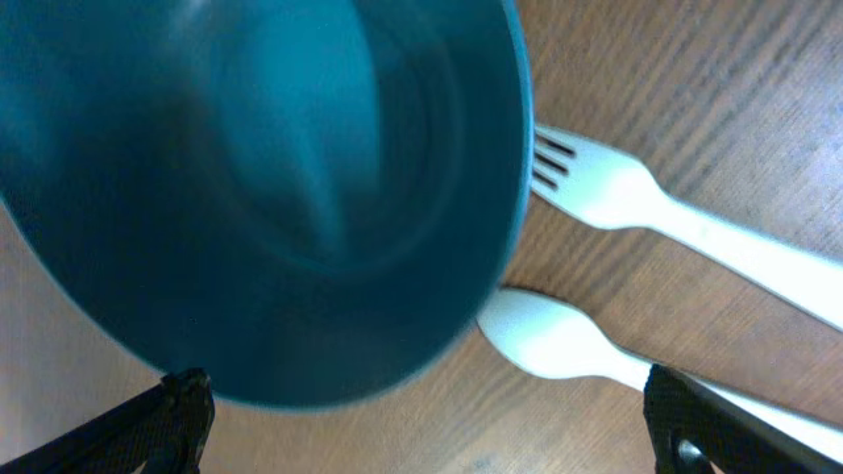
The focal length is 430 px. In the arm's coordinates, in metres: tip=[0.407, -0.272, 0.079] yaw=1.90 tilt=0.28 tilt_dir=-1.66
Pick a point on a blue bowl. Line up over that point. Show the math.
Blue bowl: at (268, 149)
Where the gripper would land: (441, 331)
Offset right in the picture ≈ -0.086 m
Offset up in the picture ≈ 0.041 m
Picture right, in the arm's axes = (cos(yaw), sin(yaw)) = (cos(1.90), sin(1.90)) = (-0.323, 0.946)
Picture up, in the arm's axes = (-sin(yaw), cos(yaw)) = (-0.946, -0.323)
Move = offset right × picture right + offset up × picture up = -0.086 × (-0.323, 0.946) + 0.041 × (-0.946, -0.323) = (-0.011, -0.095) m
New position = tip + move = (0.407, -0.272) + (-0.011, -0.095) = (0.396, -0.367) m
Distance to move = √((-0.011)² + (-0.095)²) = 0.096 m
Lined up before the move (within 0.02 m)? 0.096 ≥ 0.02, so no
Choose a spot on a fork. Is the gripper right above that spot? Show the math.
Fork: at (593, 179)
Where the gripper would land: (441, 331)
Offset right in the picture ≈ 0.041 m
Offset up in the picture ≈ 0.036 m
Picture right, in the arm's axes = (cos(yaw), sin(yaw)) = (cos(1.90), sin(1.90)) = (-0.323, 0.946)
Picture up, in the arm's axes = (-sin(yaw), cos(yaw)) = (-0.946, -0.323)
Move = offset right × picture right + offset up × picture up = 0.041 × (-0.323, 0.946) + 0.036 × (-0.946, -0.323) = (-0.047, 0.027) m
New position = tip + move = (0.407, -0.272) + (-0.047, 0.027) = (0.360, -0.245) m
Distance to move = √((-0.047)² + 0.027²) = 0.054 m
Lined up (within 0.02 m)? 0.054 ≥ 0.02, so no
